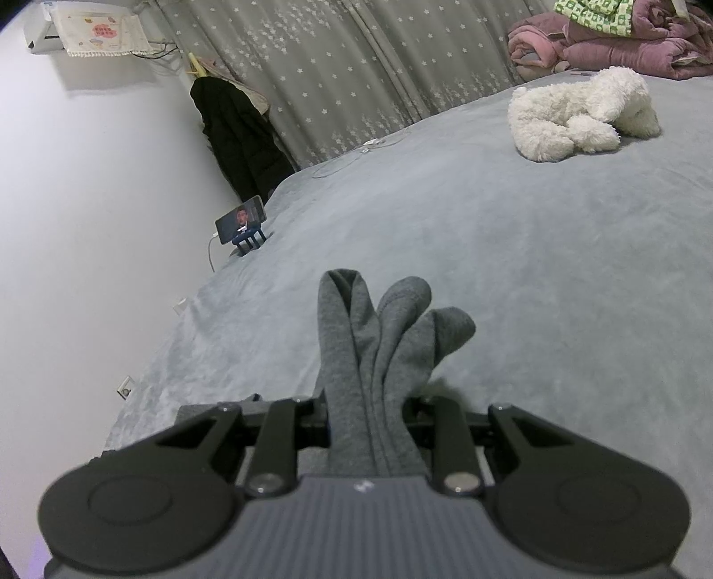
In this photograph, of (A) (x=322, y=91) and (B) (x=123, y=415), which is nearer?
(B) (x=123, y=415)

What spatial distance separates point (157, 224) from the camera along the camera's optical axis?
1379 millimetres

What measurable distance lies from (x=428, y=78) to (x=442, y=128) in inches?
53.13

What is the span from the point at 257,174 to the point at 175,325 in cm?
163.6

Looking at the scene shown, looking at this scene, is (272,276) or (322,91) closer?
(272,276)

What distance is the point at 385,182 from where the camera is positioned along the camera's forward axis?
0.693 meters

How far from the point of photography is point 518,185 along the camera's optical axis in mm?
391

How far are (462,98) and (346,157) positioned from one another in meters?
1.299

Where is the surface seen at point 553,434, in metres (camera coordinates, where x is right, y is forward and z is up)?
(0.048, 0.069, -0.033)

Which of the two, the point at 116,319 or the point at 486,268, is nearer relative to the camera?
the point at 486,268

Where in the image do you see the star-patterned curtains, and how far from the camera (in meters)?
(356,66), 1.805 meters

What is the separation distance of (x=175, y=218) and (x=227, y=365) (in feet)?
4.975

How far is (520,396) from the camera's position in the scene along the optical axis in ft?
0.596

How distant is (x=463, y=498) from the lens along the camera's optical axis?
0.051 m

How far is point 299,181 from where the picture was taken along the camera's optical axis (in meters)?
1.266

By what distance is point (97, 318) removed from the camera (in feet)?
3.072

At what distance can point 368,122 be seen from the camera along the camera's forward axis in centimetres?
204.4

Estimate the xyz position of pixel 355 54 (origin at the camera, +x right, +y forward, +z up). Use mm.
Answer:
(-59, 1748, 1701)

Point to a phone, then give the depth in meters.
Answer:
(240, 220), 0.828 meters
